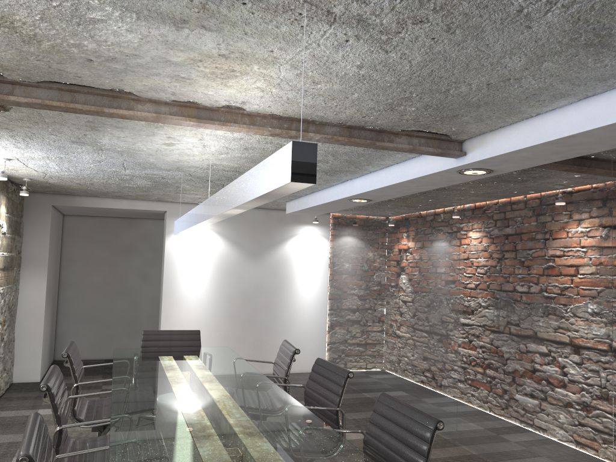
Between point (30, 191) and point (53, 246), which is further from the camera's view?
point (53, 246)

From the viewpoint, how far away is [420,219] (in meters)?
5.13

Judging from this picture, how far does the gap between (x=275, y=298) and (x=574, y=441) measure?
4.27 metres

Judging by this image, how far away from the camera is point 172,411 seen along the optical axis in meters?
2.48

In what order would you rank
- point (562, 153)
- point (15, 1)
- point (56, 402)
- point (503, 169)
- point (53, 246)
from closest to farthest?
1. point (15, 1)
2. point (56, 402)
3. point (562, 153)
4. point (503, 169)
5. point (53, 246)

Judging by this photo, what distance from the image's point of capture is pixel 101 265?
759 centimetres

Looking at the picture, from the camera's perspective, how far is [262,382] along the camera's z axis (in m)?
3.18

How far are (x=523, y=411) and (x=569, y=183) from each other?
1.60 m

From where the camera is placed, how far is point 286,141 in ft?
10.5

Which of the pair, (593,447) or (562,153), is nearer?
(562,153)

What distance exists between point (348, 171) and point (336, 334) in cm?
331

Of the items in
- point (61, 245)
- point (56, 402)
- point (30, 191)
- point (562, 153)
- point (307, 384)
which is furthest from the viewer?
point (61, 245)

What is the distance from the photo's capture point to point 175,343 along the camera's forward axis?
174 inches

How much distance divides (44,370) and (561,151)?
6179 mm

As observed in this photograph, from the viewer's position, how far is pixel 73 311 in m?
7.43

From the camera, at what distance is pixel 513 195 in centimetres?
393

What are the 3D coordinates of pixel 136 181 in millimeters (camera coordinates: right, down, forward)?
(-1623, -463, 5041)

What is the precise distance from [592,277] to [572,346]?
0.46 metres

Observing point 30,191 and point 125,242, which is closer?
point 30,191

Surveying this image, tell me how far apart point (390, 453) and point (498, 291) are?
7.11 feet

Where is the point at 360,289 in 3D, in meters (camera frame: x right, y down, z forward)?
(0.62, 0.69, 6.29)

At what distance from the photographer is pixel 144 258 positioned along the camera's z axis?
779 centimetres

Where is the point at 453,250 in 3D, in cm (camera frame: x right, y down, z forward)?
(125, 17, 460)
